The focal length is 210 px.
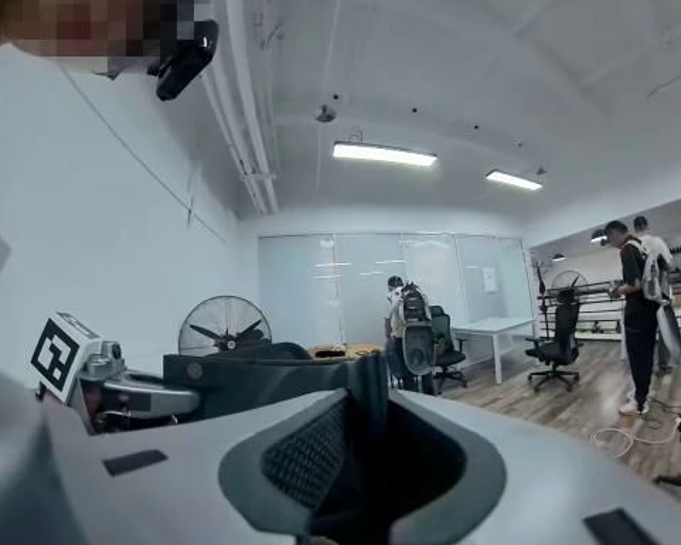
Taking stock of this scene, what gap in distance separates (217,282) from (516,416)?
12.189 feet

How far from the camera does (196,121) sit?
6.000 feet

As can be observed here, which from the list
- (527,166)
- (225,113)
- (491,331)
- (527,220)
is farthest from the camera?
(527,220)

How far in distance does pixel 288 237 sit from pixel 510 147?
15.003ft

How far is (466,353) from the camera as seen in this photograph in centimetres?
360.7

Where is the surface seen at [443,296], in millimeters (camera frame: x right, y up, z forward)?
(1925, -435, 3696)

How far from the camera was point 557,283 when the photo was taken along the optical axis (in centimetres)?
355.2

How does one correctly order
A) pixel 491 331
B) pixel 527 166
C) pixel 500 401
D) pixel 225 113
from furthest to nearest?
1. pixel 527 166
2. pixel 491 331
3. pixel 500 401
4. pixel 225 113

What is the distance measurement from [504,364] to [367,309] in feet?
9.441

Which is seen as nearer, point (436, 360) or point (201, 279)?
point (201, 279)

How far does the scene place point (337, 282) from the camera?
3460 mm

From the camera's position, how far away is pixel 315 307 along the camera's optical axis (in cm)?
332.9

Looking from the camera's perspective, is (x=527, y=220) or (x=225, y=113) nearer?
(x=225, y=113)

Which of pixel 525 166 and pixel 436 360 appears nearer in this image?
pixel 436 360

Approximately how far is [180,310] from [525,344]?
622.0 centimetres

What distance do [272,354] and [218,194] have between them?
272.2 centimetres

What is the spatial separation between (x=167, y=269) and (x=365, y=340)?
109.78 inches

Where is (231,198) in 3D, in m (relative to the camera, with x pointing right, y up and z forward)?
(-1.687, 1.141, 3.127)

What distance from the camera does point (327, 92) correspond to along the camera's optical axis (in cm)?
251.7

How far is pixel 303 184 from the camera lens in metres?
3.721

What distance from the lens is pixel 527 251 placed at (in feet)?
14.206

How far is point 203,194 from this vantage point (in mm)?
2167

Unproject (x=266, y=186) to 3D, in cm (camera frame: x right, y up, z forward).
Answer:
(-100.6, 117.0, 280.0)
